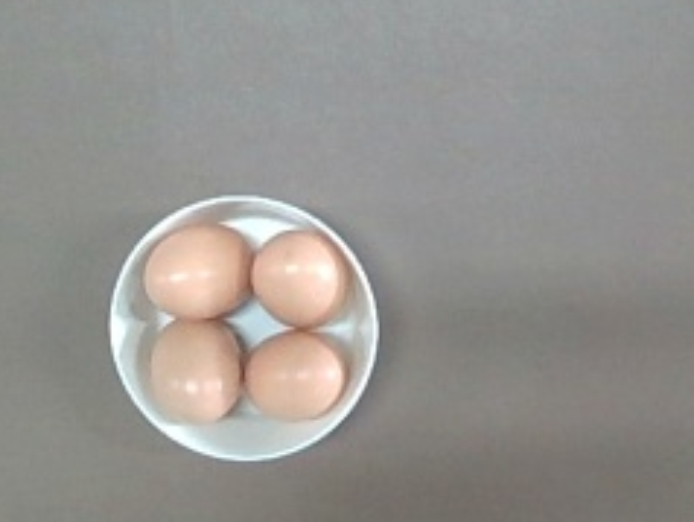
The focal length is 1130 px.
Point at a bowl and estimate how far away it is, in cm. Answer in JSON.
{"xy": [249, 435], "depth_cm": 51.6}
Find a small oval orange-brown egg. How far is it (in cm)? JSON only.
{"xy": [295, 368], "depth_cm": 50.5}
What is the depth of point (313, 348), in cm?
50.7
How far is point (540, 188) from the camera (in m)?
0.54
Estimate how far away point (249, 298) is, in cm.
53.0
